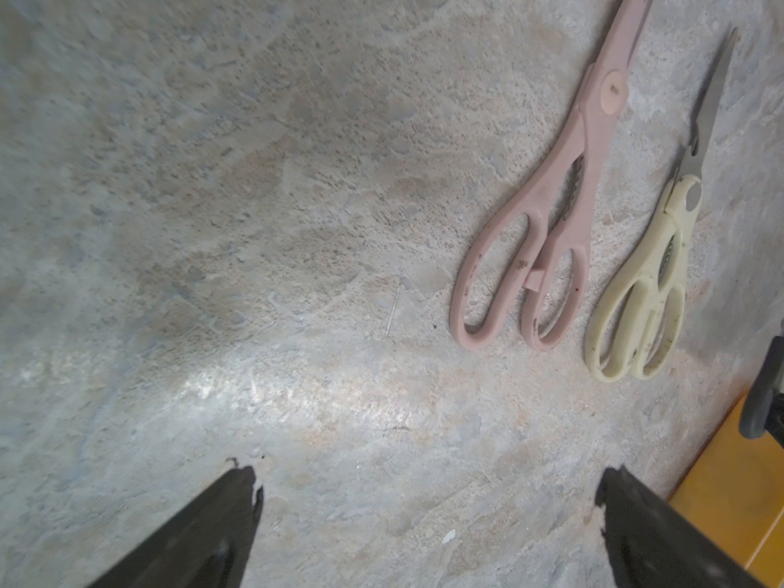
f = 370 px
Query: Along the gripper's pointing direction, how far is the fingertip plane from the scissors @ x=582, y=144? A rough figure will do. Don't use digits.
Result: Eleven centimetres
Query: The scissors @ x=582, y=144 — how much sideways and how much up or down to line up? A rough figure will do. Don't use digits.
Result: Right by seven centimetres, up by six centimetres
